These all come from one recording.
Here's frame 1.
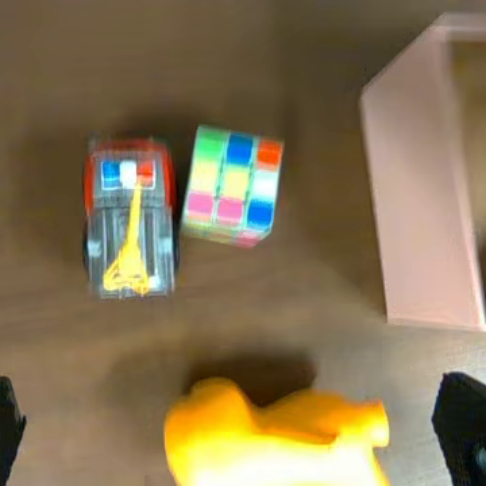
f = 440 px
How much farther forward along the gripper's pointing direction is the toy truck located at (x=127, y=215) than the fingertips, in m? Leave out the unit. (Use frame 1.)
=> 0.151
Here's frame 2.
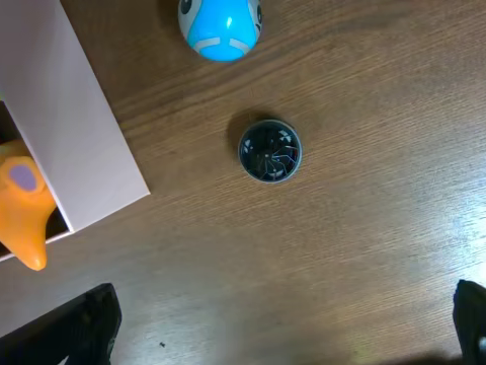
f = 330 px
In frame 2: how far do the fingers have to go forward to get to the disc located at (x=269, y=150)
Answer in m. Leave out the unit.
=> 0.181
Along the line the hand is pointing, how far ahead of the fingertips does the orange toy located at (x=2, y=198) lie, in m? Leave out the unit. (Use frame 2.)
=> 0.129
